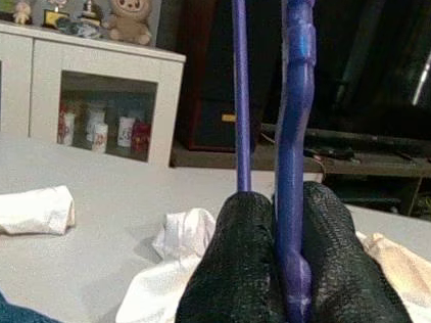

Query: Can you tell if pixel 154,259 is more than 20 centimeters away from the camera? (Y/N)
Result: Y
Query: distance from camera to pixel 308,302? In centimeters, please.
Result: 6.4
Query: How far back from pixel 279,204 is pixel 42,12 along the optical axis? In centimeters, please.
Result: 121.7
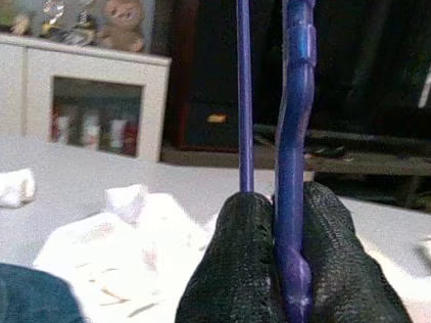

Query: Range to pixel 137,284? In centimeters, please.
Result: 38.5
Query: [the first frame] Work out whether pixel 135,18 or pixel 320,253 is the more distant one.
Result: pixel 135,18
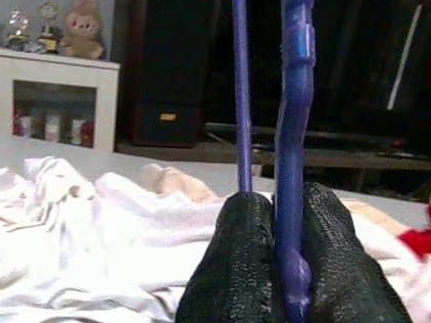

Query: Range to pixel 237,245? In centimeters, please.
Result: 6.8
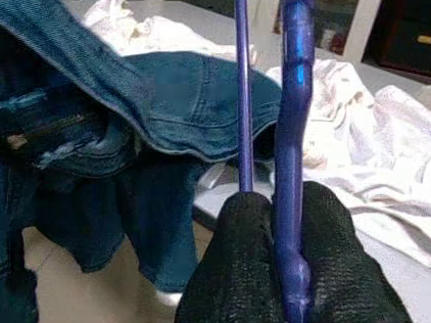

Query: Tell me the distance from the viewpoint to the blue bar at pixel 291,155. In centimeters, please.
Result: 7.4
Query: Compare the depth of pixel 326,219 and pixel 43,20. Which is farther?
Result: pixel 43,20
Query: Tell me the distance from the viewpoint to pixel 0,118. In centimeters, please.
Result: 24.0
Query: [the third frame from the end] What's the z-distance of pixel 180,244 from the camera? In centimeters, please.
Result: 44.4
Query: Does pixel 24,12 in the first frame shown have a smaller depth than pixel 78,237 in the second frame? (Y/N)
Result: N
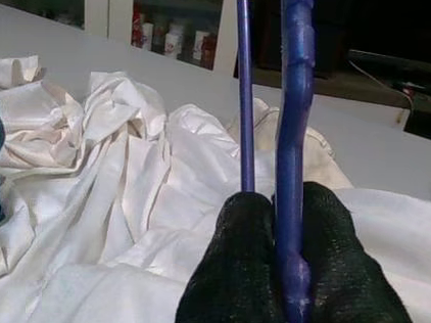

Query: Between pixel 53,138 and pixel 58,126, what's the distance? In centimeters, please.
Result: 2.2
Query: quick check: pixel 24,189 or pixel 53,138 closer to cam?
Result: pixel 24,189
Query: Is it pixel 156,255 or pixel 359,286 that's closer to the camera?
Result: pixel 359,286
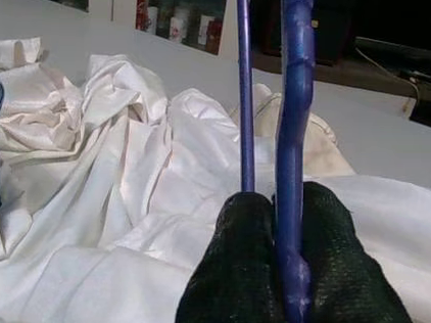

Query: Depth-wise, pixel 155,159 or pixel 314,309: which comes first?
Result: pixel 314,309
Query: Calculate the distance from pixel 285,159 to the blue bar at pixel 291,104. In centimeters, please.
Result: 1.0
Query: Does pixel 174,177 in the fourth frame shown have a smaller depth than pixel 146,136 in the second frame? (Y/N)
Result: Y
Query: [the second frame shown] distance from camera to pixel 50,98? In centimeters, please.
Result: 113.6
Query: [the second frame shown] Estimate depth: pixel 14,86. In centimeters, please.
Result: 109.9
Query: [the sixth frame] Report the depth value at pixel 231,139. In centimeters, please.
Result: 35.9
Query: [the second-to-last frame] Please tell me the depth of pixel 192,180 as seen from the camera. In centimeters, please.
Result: 33.5
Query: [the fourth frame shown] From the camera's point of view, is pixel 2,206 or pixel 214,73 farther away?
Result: pixel 214,73
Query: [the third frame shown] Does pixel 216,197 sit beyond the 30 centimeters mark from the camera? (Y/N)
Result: Y
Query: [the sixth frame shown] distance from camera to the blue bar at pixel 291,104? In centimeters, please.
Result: 7.1
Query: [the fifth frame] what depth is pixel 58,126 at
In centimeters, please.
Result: 40.8
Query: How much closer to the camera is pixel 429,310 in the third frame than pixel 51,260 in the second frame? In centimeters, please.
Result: 7.3
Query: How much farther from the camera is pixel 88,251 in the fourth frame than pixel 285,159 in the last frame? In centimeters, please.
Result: 27.0
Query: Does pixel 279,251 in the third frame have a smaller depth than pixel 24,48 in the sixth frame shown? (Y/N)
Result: Y
